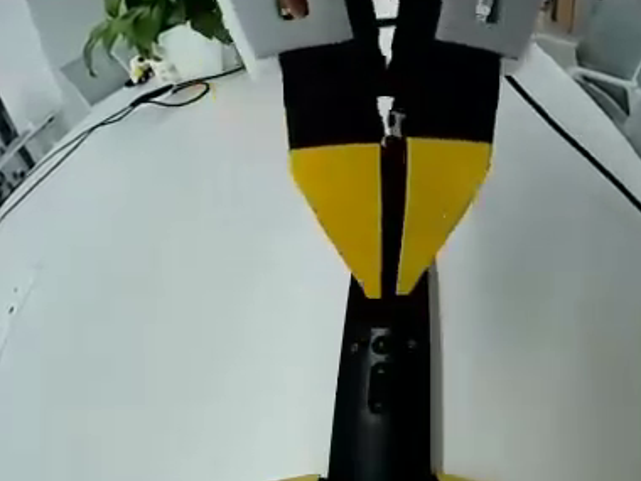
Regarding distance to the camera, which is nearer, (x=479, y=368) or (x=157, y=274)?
(x=479, y=368)

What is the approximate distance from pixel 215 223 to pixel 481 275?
18.6cm

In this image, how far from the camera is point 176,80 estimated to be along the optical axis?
25.76 inches

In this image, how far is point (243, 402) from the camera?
0.15 m

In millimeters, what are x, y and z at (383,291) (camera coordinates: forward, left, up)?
(132, -24, -19)

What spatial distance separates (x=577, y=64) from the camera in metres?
1.18

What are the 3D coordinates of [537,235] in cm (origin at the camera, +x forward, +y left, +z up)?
(17.7, -12.2, 0.7)

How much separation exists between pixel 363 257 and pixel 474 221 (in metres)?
0.11

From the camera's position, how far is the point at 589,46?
1.03 metres

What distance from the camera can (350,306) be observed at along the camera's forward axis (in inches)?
6.59

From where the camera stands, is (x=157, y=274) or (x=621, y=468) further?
(x=157, y=274)

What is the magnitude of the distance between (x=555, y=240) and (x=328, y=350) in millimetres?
141

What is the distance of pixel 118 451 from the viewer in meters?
0.15

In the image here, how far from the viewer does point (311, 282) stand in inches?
7.61

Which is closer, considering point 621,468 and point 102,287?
point 621,468

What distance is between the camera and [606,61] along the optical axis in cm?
93.3

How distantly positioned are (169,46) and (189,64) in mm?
61
